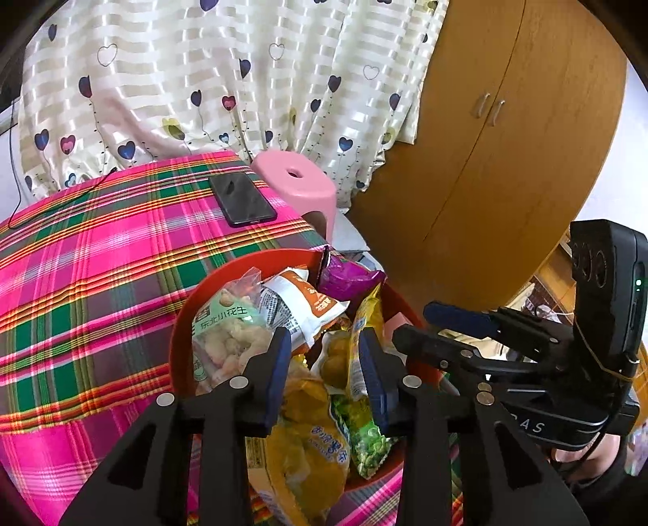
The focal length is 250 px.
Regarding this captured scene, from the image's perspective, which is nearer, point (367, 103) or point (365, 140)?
point (367, 103)

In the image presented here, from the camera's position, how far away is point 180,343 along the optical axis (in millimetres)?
156

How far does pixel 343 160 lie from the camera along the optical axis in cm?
79.0

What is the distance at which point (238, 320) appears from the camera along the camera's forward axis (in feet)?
0.486

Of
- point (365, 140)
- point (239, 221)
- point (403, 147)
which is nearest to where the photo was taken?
point (239, 221)

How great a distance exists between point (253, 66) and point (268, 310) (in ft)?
2.195

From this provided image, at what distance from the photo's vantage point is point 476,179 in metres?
0.657

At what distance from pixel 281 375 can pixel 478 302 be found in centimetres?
91.4

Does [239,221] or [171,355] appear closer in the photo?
[171,355]

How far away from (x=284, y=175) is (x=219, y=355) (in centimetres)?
54.3

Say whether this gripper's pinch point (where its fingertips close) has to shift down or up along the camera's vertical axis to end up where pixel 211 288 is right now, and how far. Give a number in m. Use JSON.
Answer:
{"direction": "up", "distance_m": 0.021}

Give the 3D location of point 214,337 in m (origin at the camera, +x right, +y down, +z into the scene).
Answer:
(-0.067, 0.041, 0.141)

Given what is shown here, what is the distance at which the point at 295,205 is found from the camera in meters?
0.563

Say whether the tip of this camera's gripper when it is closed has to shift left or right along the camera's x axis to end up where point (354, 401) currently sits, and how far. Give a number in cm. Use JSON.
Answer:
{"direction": "right", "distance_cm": 2.3}

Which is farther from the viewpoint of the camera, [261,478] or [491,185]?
[491,185]

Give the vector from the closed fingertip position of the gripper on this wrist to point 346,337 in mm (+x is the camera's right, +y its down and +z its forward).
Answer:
(20, 19, 68)

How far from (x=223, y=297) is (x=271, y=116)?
2.130 ft

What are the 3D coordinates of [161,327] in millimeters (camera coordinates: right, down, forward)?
(-157, 54, 202)

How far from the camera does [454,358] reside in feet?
0.371

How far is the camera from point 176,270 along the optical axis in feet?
0.833

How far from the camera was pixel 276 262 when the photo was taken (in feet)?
0.810

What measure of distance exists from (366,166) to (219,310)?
84.3 centimetres

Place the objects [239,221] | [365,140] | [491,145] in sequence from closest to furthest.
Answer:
[239,221], [491,145], [365,140]

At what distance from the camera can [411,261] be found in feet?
3.187

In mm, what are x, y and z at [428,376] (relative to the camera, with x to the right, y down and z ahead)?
(93, 92, 189)

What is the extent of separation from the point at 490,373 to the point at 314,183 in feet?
1.954

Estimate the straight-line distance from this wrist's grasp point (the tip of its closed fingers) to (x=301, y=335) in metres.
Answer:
0.056
